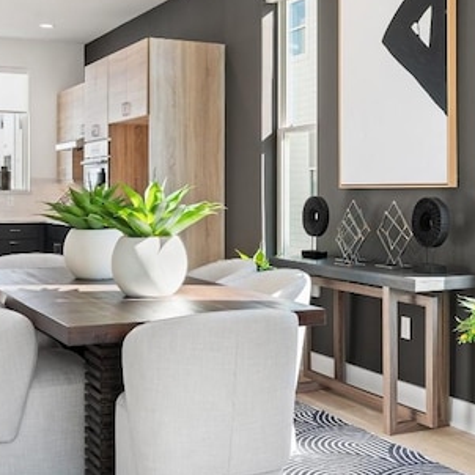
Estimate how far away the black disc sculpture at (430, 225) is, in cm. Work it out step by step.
Opposite edges: (429, 196), (429, 248)
True size ~ 24.4 cm
Apparent size = 248 - 196 = 52 px
Focal length ~ 870 px
Depth = focal length * true size / apparent size = 870 * 24.4 / 52 = 408.2 cm
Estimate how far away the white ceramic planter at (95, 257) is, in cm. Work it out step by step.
Opposite edges: (65, 237), (121, 236)
True size ~ 25.4 cm
Apparent size = sqrt((121 - 65)**2 + (237 - 236)**2) = 56 px
Depth = focal length * true size / apparent size = 870 * 25.4 / 56 = 394.6 cm
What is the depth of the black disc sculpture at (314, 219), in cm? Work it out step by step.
Opposite edges: (315, 195), (315, 237)
True size ~ 24.3 cm
Apparent size = 237 - 195 = 42 px
Depth = focal length * true size / apparent size = 870 * 24.3 / 42 = 503.4 cm
